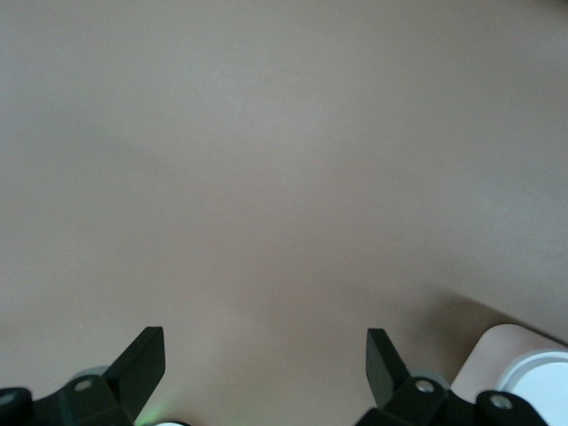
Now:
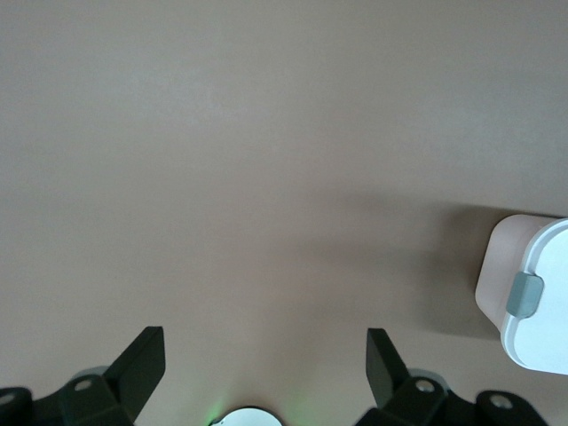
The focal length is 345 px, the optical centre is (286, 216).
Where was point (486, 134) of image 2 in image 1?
[506, 230]
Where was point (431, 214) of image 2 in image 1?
[424, 293]
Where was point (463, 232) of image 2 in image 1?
[453, 323]
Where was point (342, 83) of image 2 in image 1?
[369, 136]
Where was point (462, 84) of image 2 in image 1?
[494, 172]
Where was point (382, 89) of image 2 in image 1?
[408, 152]
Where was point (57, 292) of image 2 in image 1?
[46, 248]
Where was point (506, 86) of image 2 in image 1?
[540, 187]
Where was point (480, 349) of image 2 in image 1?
out of view
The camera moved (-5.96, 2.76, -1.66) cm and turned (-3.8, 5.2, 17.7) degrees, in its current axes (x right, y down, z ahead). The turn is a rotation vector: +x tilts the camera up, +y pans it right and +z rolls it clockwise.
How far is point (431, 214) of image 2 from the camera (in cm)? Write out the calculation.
Match in image 1: (424, 293)
Lens distortion: small
Without the rotation = (424, 293) rotated by (3.8, -5.2, -17.7) degrees = (401, 229)
Parallax in x = 401 - 431 = -30 px
Pixels from centre = 401 - 286 = 115 px
Depth = (focal length * move right - pixels from centre * move ahead) / parallax = (345 * (-5.96) - 115 * (-1.66)) / (-30) = (-2056.2 - (-190.9)) / (-30) = -1865.3 / (-30) = 62.2 cm
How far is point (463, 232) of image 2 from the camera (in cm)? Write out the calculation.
Match in image 1: (453, 323)
Lens distortion: small
Without the rotation = (453, 323) rotated by (3.8, -5.2, -17.7) degrees = (434, 247)
Parallax in x = 434 - 463 = -29 px
Pixels from centre = 434 - 286 = 148 px
Depth = (focal length * move right - pixels from centre * move ahead) / parallax = (345 * (-5.96) - 148 * (-1.66)) / (-29) = (-2056.2 - (-245.68)) / (-29) = -1810.52 / (-29) = 62.4 cm
